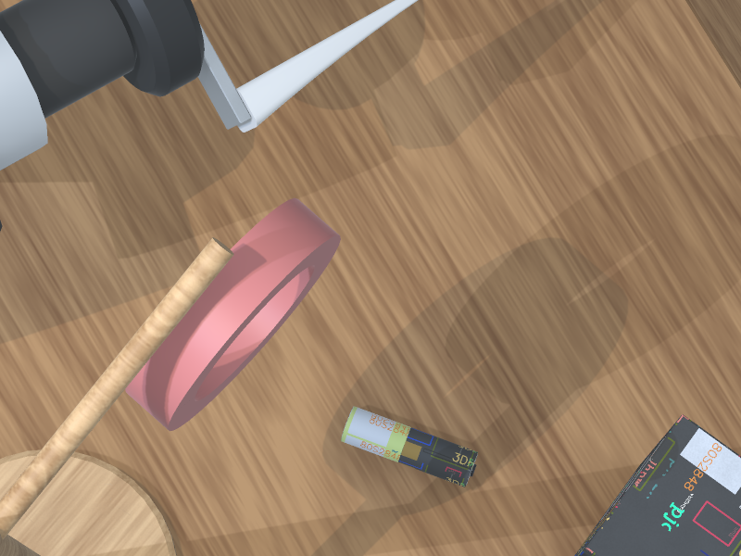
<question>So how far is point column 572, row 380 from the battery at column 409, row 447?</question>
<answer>0.1 m</answer>
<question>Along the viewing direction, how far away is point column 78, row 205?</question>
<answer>Depth: 1.6 m.</answer>
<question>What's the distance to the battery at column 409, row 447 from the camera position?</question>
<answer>1.5 m from the camera.</answer>
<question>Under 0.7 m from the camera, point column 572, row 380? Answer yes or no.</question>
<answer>No.</answer>
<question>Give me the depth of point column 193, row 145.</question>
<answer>It's 1.6 m away.</answer>
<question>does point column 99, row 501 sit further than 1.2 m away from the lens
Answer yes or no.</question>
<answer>Yes.</answer>
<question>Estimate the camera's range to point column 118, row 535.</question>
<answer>1.5 m, roughly.</answer>
